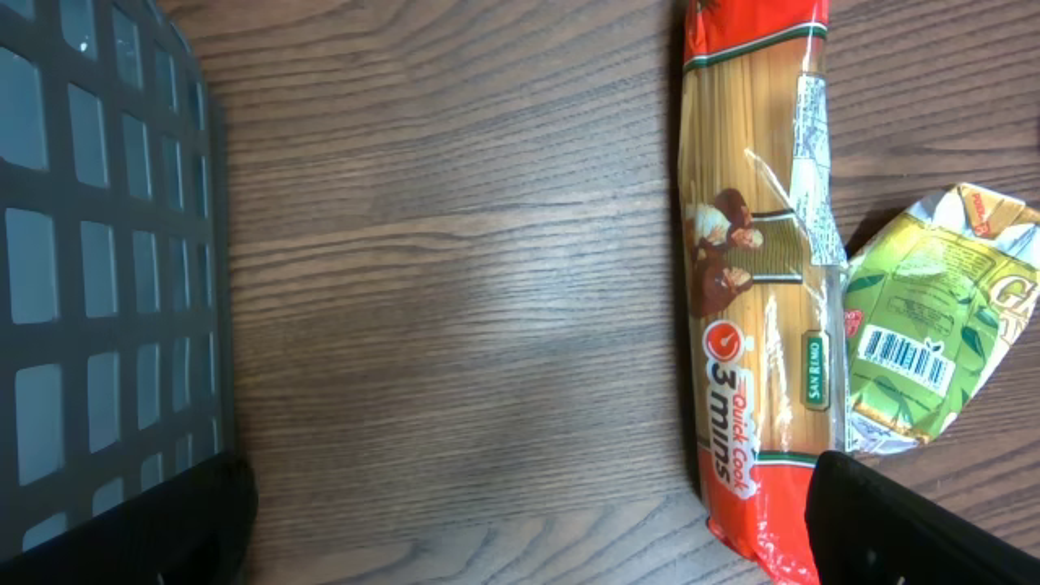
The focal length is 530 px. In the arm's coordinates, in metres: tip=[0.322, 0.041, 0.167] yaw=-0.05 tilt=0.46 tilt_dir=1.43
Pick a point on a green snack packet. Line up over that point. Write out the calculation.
Green snack packet: pixel (940, 291)
Spot straight below the gripper: (502, 361)
Error right in the picture ~ 0.195 m
Error up in the picture ~ 0.038 m
Picture right, in the arm's axes = (cos(yaw), sin(yaw)) = (cos(-0.05), sin(-0.05)) = (0.999, -0.050)
Picture up, in the arm's axes = (-sin(yaw), cos(yaw)) = (0.050, 0.999)
Move = error right * picture right + error up * picture up = 0.195 * (0.999, -0.050) + 0.038 * (0.050, 0.999) = (0.197, 0.028) m
Goal = tip + move = (0.322, 0.041) + (0.197, 0.028) = (0.519, 0.069) m
Length of the move = sqrt(0.197**2 + 0.028**2) = 0.199 m
Lined up to begin with (within 0.02 m)? 0.199 >= 0.02, so no
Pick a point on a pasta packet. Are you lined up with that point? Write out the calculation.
Pasta packet: pixel (759, 229)
Spot straight below the gripper: (502, 361)
Error right in the picture ~ 0.108 m
Error up in the picture ~ 0.063 m
Picture right, in the arm's axes = (cos(yaw), sin(yaw)) = (cos(-0.05), sin(-0.05)) = (0.999, -0.050)
Picture up, in the arm's axes = (-sin(yaw), cos(yaw)) = (0.050, 0.999)
Move = error right * picture right + error up * picture up = 0.108 * (0.999, -0.050) + 0.063 * (0.050, 0.999) = (0.111, 0.058) m
Goal = tip + move = (0.322, 0.041) + (0.111, 0.058) = (0.433, 0.099) m
Length of the move = sqrt(0.111**2 + 0.058**2) = 0.125 m
Lined up (within 0.02 m)? 0.125 >= 0.02, so no
